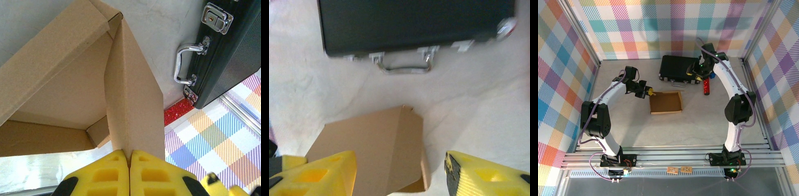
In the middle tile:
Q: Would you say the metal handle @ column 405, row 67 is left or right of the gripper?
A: Right
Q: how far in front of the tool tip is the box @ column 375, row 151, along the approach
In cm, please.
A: About 10.2 cm
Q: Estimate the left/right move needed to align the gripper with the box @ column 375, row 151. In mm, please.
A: 34 mm to the left
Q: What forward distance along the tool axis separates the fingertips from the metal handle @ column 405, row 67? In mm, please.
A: About 213 mm
